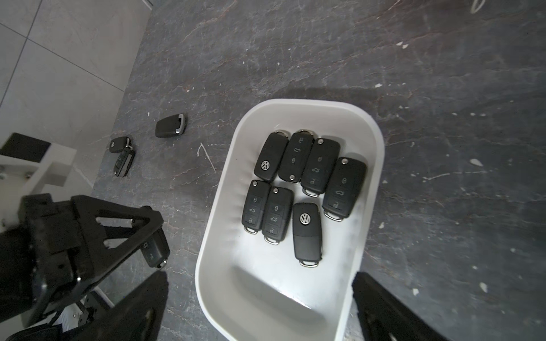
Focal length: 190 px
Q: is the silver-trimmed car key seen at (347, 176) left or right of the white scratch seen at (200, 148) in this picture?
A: right
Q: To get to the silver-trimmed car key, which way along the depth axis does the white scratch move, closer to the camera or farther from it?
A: closer
